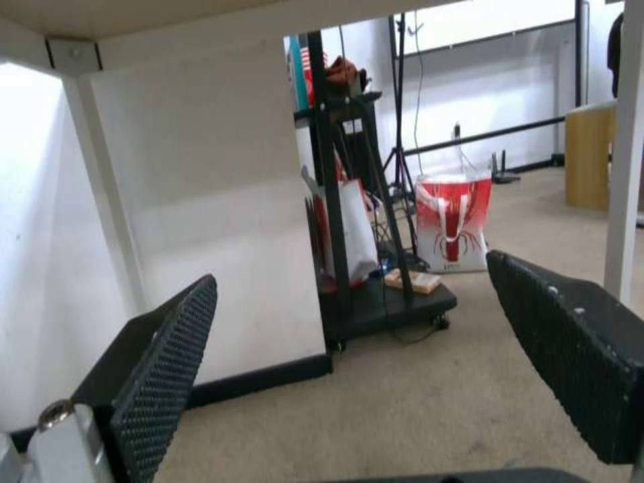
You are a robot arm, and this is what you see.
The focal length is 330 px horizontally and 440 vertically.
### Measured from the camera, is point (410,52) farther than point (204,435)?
Yes.

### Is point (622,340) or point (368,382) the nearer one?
Point (622,340).

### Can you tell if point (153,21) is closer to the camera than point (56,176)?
Yes.

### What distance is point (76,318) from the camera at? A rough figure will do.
Approx. 86 cm.

